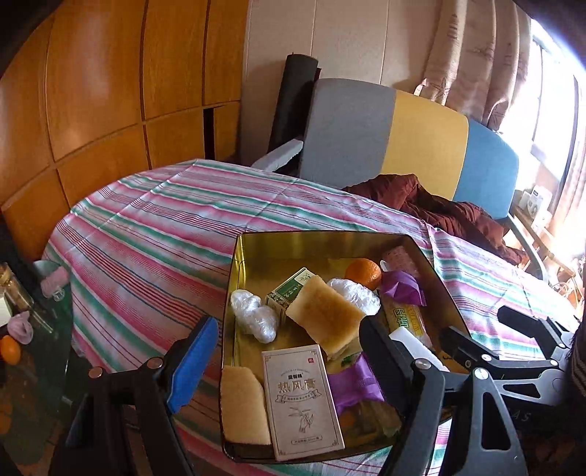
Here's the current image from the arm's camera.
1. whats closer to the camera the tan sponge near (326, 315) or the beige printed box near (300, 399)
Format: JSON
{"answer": "beige printed box"}
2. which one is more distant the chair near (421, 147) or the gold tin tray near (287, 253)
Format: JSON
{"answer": "chair"}
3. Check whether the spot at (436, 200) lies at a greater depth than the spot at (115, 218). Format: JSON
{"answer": true}
